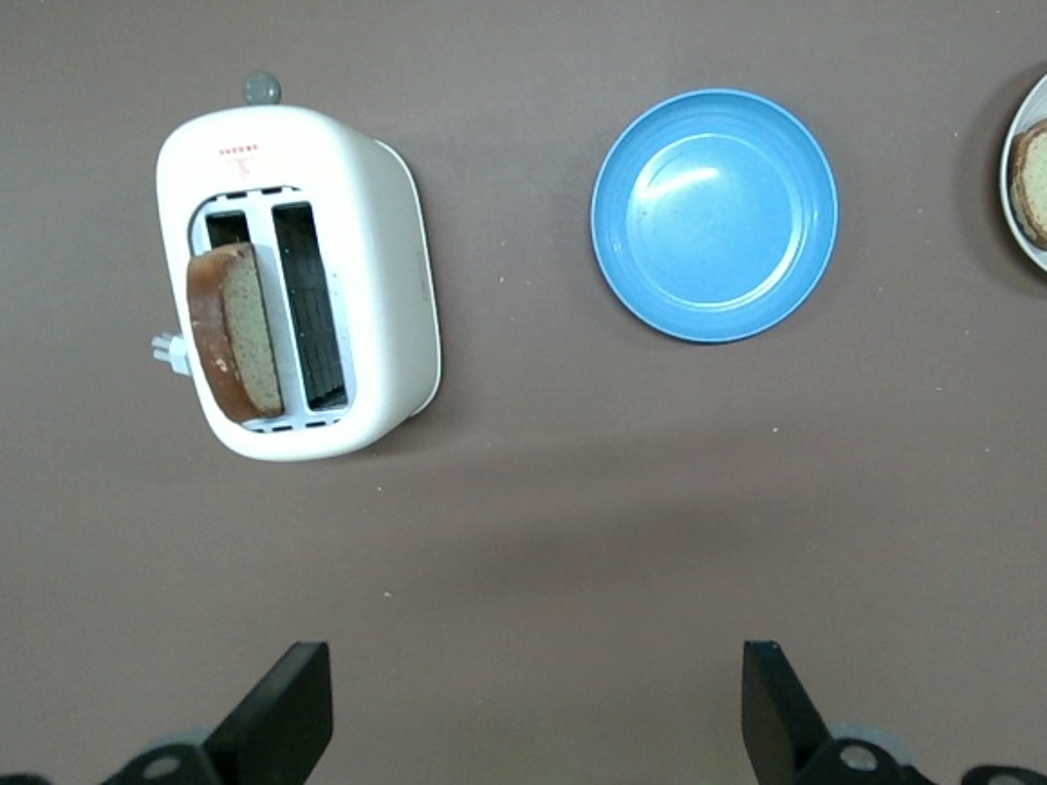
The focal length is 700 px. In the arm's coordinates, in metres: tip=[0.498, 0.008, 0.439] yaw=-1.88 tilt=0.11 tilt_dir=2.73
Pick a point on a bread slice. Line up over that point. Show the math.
Bread slice: at (226, 307)
Going straight down, the gripper lands at: (577, 362)
Offset right in the image ≈ -0.189 m
Offset up in the image ≈ 0.069 m
Image right, in the arm's axes = (cos(yaw), sin(yaw)) = (cos(-1.88), sin(-1.88)) = (-0.304, -0.953)
Image up, in the arm's axes = (-sin(yaw), cos(yaw)) = (0.953, -0.304)
Move = offset right × image right + offset up × image up = -0.189 × (-0.304, -0.953) + 0.069 × (0.953, -0.304) = (0.123, 0.159) m
Goal = tip + move = (0.498, 0.008) + (0.123, 0.159) = (0.621, 0.167) m
Distance to move = √(0.123² + 0.159²) = 0.201 m
Already lined up (within 0.02 m)? 0.201 ≥ 0.02, so no
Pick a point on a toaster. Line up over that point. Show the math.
Toaster: at (271, 181)
Going straight down, the gripper lands at: (577, 362)
Offset right in the image ≈ -0.178 m
Offset up in the image ≈ 0.140 m
Image right, in the arm's axes = (cos(yaw), sin(yaw)) = (cos(-1.88), sin(-1.88)) = (-0.304, -0.953)
Image up, in the arm's axes = (-sin(yaw), cos(yaw)) = (0.953, -0.304)
Move = offset right × image right + offset up × image up = -0.178 × (-0.304, -0.953) + 0.140 × (0.953, -0.304) = (0.188, 0.127) m
Goal = tip + move = (0.498, 0.008) + (0.188, 0.127) = (0.686, 0.135) m
Distance to move = √(0.188² + 0.127²) = 0.227 m
Already lined up (within 0.02 m)? 0.227 ≥ 0.02, so no
